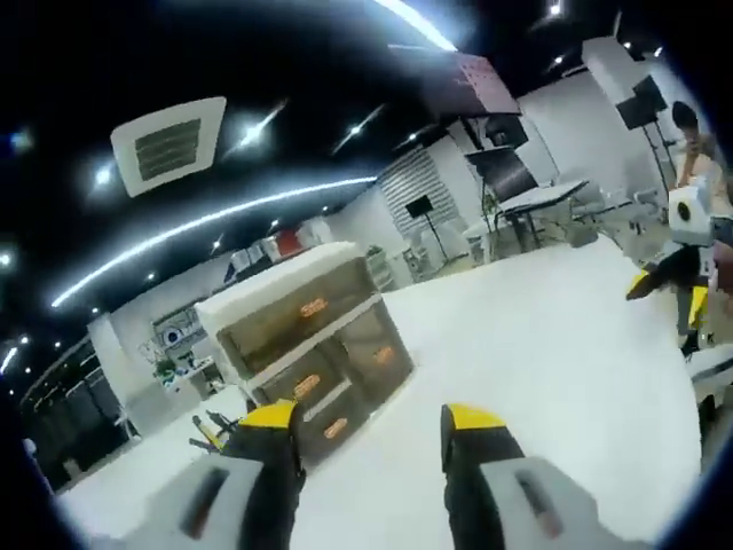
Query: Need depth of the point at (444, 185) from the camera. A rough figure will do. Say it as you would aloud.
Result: four hundred forty-nine centimetres
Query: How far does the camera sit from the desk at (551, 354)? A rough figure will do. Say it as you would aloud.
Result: twenty-four centimetres
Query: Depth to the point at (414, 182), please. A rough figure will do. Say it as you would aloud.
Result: four hundred eighty-three centimetres
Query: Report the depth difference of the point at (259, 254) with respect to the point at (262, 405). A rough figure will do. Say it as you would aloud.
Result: four hundred sixty-two centimetres
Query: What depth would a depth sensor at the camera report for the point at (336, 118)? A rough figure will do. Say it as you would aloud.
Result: two hundred sixty-two centimetres
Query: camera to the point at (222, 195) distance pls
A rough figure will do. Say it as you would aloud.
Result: two hundred eighty-five centimetres
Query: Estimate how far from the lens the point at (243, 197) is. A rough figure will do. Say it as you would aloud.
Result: three hundred twenty-six centimetres
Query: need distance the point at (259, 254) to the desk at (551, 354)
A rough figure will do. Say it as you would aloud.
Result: five hundred thirty-nine centimetres
